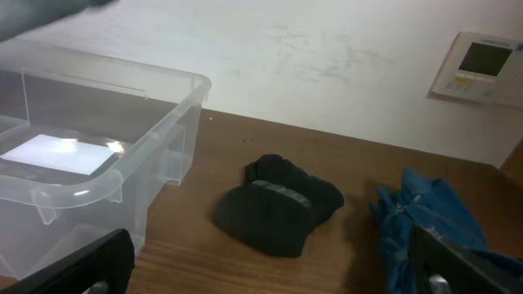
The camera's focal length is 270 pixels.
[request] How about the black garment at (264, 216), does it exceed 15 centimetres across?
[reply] no
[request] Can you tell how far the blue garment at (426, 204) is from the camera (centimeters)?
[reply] About 34.2 centimetres from the camera.
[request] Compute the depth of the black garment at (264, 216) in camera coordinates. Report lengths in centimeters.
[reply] Somewhere near 29.7 centimetres.
